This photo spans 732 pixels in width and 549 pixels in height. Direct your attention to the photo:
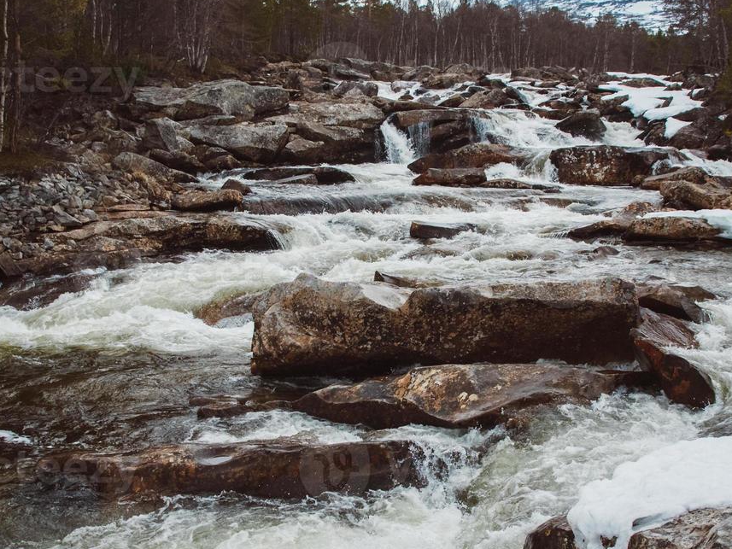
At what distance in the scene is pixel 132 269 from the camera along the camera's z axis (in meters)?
12.5

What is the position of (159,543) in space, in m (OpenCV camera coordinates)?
(-1.35, 1.76, 4.32)

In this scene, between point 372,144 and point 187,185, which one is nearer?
point 187,185

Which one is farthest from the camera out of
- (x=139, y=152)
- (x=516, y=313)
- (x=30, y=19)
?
(x=139, y=152)

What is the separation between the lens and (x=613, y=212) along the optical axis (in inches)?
624

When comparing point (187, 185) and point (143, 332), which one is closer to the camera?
point (143, 332)

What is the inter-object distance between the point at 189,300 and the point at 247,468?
19.9ft

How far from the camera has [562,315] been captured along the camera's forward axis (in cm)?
683

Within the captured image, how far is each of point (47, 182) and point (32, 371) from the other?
10518mm

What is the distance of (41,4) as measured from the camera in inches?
744

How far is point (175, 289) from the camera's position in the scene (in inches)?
437

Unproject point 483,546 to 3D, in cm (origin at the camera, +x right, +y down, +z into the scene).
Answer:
(76, 175, 416)

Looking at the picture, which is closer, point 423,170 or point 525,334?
point 525,334

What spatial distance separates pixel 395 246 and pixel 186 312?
4.66 m

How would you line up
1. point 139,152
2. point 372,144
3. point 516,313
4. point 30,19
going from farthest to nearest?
point 372,144
point 139,152
point 30,19
point 516,313

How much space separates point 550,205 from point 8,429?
14096mm

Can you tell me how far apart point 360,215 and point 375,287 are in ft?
28.3

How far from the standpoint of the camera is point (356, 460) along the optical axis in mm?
5019

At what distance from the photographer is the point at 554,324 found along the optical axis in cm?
686

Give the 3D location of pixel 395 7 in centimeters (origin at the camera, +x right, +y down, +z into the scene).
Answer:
(327, -2930, 7387)

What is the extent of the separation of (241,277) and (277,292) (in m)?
4.21

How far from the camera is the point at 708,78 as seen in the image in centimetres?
3986

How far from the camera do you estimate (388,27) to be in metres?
73.3
